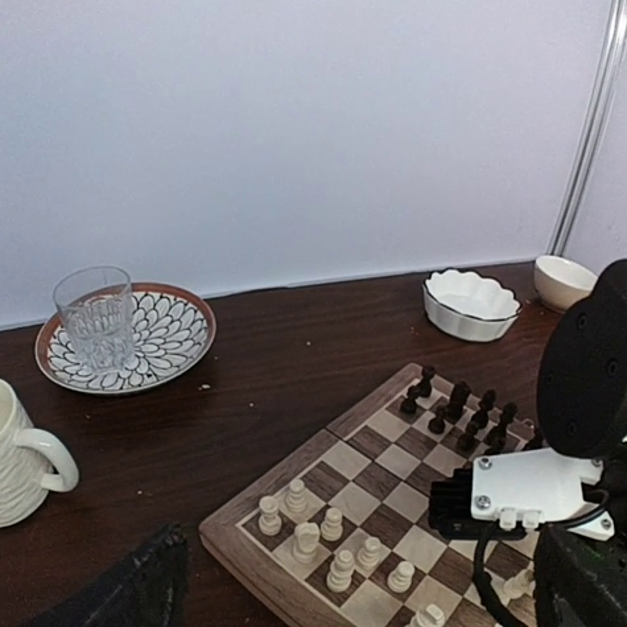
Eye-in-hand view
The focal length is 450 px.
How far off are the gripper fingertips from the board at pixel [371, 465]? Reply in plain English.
Straight-line range from the fingertips to the board at pixel [371, 465]: 26.9 cm.
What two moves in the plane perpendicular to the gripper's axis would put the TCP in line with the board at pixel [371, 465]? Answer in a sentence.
To line the gripper up with the board at pixel [371, 465] in its own frame, it should move 0.6 cm right and 16.6 cm down.
